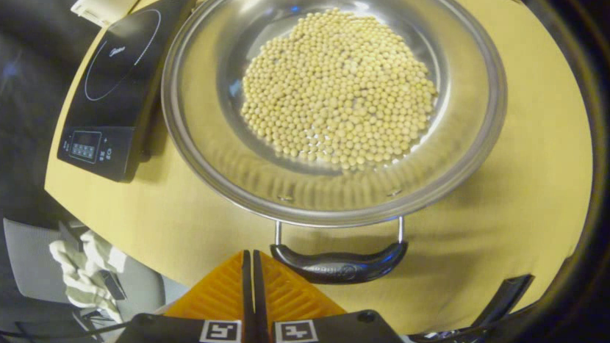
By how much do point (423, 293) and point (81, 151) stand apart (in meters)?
0.468

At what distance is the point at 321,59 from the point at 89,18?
62.7 cm

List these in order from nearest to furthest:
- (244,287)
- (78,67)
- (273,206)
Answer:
(244,287) < (273,206) < (78,67)

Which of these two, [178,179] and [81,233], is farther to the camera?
[81,233]

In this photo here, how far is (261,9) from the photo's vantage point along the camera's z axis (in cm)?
19.9

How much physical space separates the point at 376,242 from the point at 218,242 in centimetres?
15.4

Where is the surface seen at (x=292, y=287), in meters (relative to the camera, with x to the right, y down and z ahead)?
(-0.003, 0.064, 0.103)

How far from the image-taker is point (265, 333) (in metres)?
0.067

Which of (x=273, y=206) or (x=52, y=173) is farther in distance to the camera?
(x=52, y=173)

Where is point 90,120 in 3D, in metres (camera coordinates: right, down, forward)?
(-0.308, -0.084, 0.231)

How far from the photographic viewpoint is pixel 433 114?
182 millimetres

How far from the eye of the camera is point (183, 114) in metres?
0.177

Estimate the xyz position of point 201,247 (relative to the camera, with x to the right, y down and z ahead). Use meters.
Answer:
(-0.108, 0.097, 0.226)

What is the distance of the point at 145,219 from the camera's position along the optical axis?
0.819 feet

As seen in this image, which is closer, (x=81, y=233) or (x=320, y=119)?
(x=320, y=119)

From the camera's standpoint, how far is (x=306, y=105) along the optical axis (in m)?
0.212

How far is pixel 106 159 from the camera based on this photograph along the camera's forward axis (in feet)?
0.695

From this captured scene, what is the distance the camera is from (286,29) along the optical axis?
0.219 m

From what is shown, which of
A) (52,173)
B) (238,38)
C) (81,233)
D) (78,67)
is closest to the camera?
(238,38)

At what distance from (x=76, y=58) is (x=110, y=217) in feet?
2.270

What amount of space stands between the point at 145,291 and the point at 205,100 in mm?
995

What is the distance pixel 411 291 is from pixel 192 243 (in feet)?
0.764

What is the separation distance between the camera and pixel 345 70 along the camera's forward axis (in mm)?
206
